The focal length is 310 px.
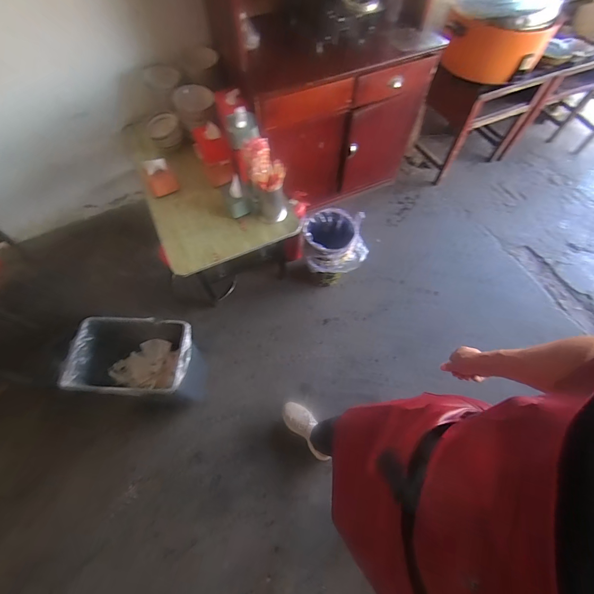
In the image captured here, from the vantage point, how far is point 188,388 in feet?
4.05

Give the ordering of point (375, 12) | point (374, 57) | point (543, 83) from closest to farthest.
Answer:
point (375, 12)
point (374, 57)
point (543, 83)

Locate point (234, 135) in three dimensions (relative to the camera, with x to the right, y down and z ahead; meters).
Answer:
(-0.238, -0.616, 1.185)

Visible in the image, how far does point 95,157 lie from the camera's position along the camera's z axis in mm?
1570

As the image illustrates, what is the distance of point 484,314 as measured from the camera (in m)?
1.50

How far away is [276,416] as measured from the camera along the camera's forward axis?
51.29 inches

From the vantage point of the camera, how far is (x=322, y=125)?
1.38 meters

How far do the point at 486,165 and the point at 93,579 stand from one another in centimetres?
260.0

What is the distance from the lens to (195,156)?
4.163ft

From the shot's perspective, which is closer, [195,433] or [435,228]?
[195,433]

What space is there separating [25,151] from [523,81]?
2.33 m

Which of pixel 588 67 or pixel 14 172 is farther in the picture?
pixel 588 67

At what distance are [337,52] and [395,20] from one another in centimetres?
36.4

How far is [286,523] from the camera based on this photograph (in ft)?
3.67

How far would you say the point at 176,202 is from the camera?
4.135 ft

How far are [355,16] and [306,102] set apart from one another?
1.020 ft

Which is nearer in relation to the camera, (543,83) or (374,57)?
(374,57)

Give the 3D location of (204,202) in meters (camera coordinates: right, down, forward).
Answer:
(-0.378, -0.386, 1.267)

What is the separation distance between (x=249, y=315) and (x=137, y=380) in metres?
0.53

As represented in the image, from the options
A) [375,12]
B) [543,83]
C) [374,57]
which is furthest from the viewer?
[543,83]

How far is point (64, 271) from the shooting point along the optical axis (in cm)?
153.2

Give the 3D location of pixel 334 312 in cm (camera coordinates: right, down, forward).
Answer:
(18.4, 7.4, 152.9)

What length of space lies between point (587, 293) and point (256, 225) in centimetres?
163.9
